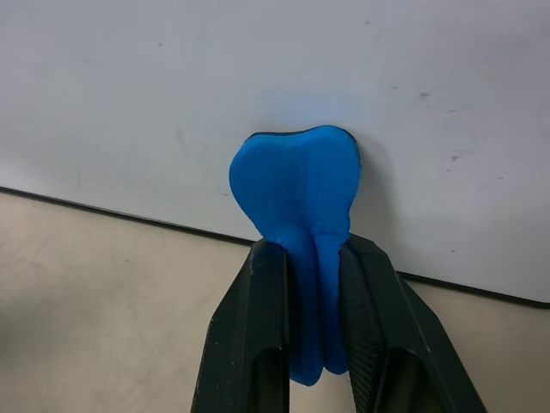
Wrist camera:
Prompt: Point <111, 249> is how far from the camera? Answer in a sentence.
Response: Relative to the camera, point <111, 249> sits at a depth of 161 millimetres.

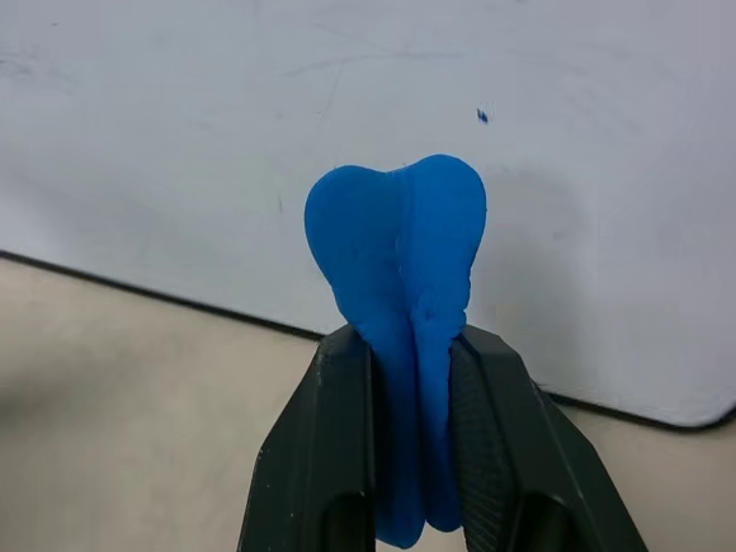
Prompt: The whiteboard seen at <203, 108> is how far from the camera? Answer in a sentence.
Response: Relative to the camera, the whiteboard seen at <203, 108> sits at a depth of 152 millimetres.

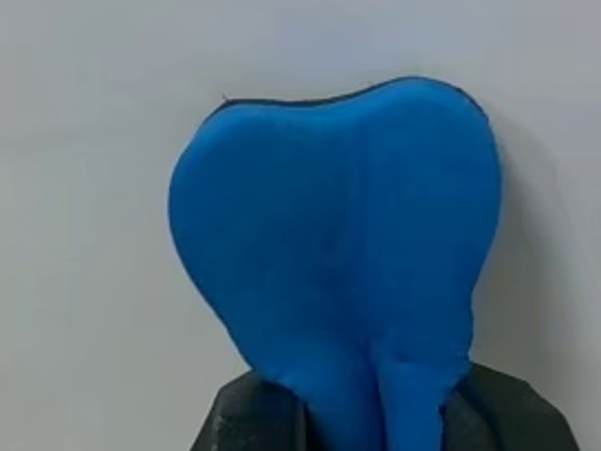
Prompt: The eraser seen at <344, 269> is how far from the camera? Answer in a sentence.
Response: Relative to the camera, the eraser seen at <344, 269> sits at a depth of 87 millimetres.

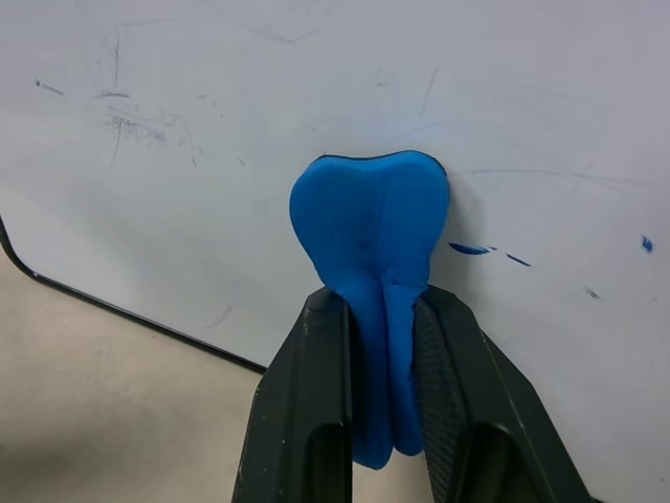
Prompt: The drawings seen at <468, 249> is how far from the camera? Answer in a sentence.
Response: Relative to the camera, the drawings seen at <468, 249> sits at a depth of 99 millimetres.

